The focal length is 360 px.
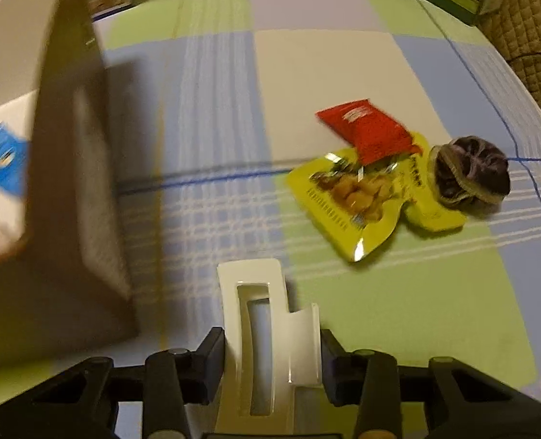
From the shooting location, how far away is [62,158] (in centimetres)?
12.0

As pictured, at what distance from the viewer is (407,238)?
0.214 m

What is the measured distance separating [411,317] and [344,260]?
0.170 feet

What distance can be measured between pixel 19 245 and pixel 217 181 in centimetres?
15.6

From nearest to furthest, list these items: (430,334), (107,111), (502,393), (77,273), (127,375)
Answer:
(502,393), (127,375), (77,273), (430,334), (107,111)

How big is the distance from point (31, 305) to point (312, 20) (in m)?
0.350

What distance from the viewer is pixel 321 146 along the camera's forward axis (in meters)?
0.246

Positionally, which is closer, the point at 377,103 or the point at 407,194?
the point at 407,194

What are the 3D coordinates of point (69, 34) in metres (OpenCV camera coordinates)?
(-0.108, -0.104, 0.156)

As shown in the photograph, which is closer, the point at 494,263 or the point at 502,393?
the point at 502,393

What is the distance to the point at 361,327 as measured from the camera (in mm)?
186

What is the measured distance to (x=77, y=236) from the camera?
0.393 feet

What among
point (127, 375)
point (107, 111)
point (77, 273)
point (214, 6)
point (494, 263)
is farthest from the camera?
point (214, 6)

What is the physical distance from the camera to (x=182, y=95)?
26.5 cm

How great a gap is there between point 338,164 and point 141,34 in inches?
9.54

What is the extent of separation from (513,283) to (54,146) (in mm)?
268

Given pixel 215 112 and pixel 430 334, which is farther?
pixel 215 112

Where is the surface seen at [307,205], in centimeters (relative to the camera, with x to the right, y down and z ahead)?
(2.2, -0.9, 21.6)

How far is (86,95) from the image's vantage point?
182 mm

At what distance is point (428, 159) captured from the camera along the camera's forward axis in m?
0.239

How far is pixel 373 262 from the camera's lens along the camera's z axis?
205mm

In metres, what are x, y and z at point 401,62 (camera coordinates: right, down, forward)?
(0.124, -0.153, 0.306)

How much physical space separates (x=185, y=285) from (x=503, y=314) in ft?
0.648
